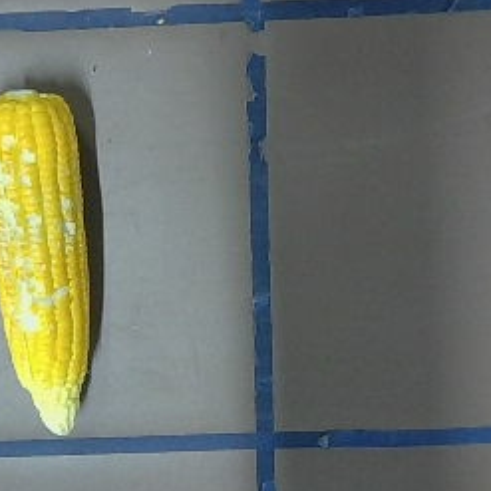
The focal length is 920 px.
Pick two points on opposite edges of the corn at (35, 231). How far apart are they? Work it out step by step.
Real size ~ 19.1 cm
Edge pixels: (21, 90), (57, 434)
Size in the image = sqrt((57 - 21)**2 + (434 - 90)**2) = 346 px
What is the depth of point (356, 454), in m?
0.520
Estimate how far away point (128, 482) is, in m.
0.527
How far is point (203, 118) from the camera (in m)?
0.488
